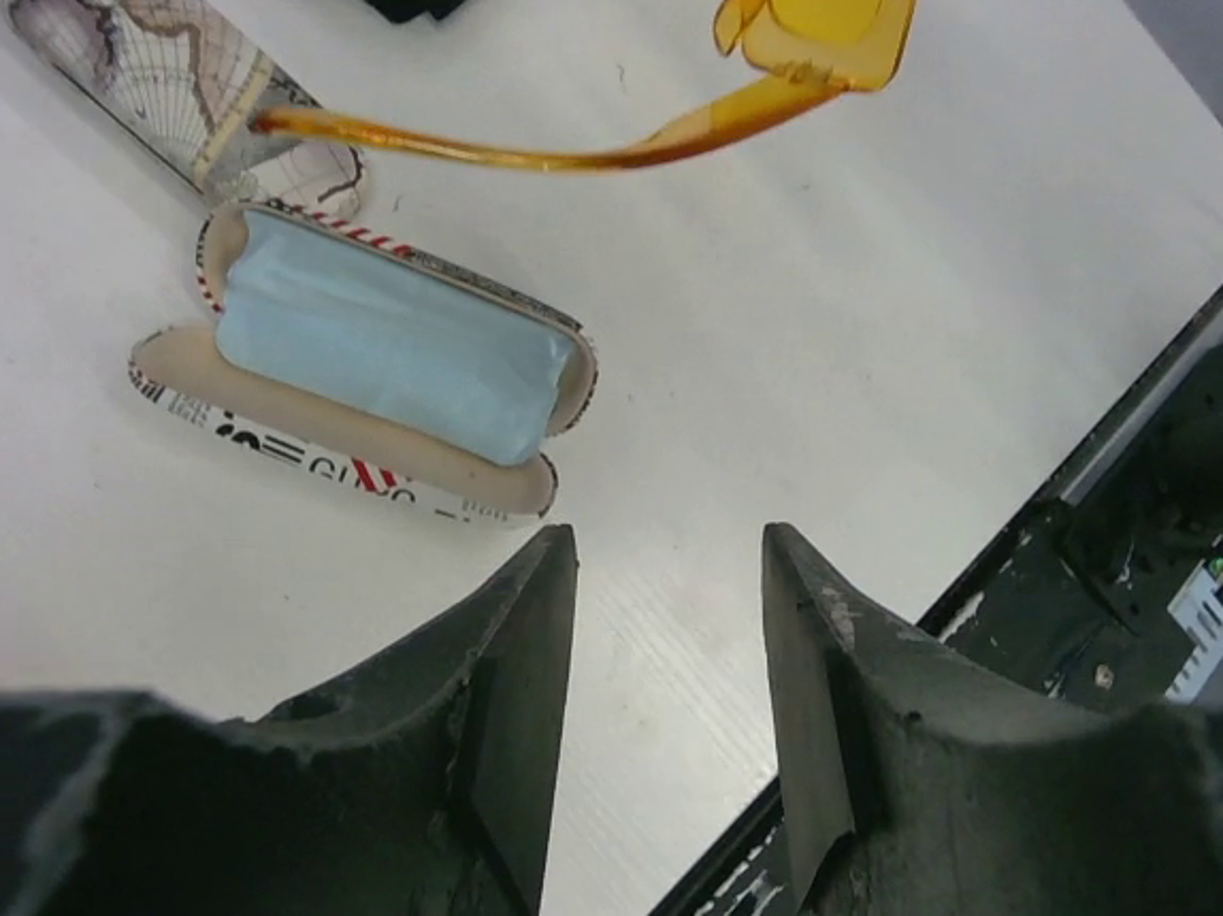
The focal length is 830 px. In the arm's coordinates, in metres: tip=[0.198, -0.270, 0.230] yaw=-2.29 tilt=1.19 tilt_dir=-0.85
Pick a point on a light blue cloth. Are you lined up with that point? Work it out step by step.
Light blue cloth: pixel (331, 320)
Spot straight below the gripper: (516, 619)
Gap right in the image ≈ -0.080 m
Gap up in the image ≈ 0.112 m
Image right, in the arm's axes = (cos(yaw), sin(yaw)) = (cos(-2.29), sin(-2.29)) = (-0.659, -0.752)
Image up, in the arm's axes = (-sin(yaw), cos(yaw)) = (0.752, -0.659)
Move = gap right · image right + gap up · image up = -0.080 · (-0.659, -0.752) + 0.112 · (0.752, -0.659) = (0.137, -0.014) m
Target = tip + move = (0.198, -0.270) + (0.137, -0.014) = (0.335, -0.284) m
Length of the move = √(0.137² + (-0.014)²) = 0.138 m
Lined up (within 0.02 m)? 0.138 ≥ 0.02, so no
